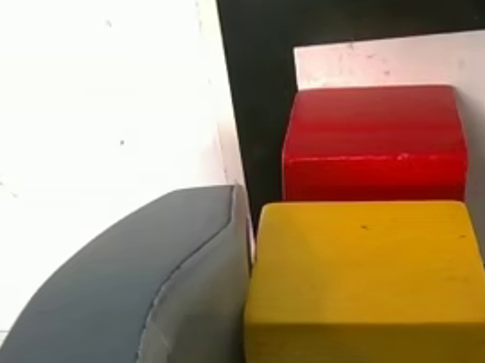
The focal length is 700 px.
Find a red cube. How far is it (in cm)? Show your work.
Location: (370, 141)
Opposite edges: (284, 143), (464, 143)
Apparent span = 464 - 284 = 180 px
Actual span ~ 3.9 cm
Distance = focal length * actual span / apparent span = 700 * 3.9 / 180 = 15.2 cm
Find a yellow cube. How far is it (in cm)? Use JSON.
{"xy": [370, 315], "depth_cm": 11.1}
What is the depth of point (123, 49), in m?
0.186
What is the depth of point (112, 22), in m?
0.182
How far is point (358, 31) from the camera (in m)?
0.175
